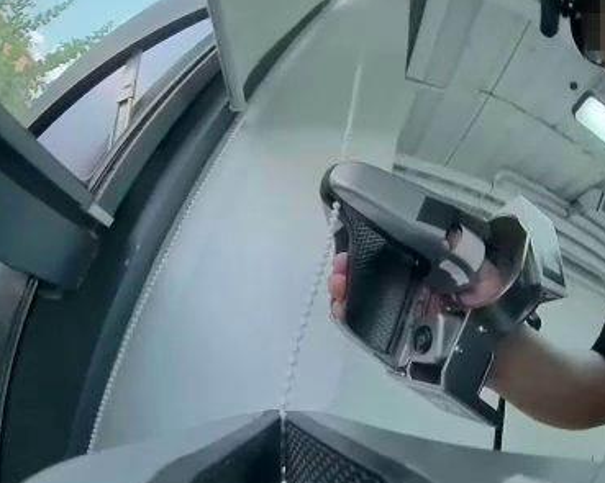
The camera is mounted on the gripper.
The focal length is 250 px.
Comparing how far the point at (246,270) and the point at (379,231) are from the camera, the farther is the point at (246,270).
The camera is separated from the point at (338,212) by 170 mm.
A string stretched from the point at (422,136) to the point at (338,212) would measure 2035 mm.
Judging by eye, the point at (305,282) is 238 mm from the camera.
Between the point at (258,180) and the point at (422,136), the one lying at greater depth is the point at (422,136).
The point at (484,331) lies at roughly 124 mm from the camera.
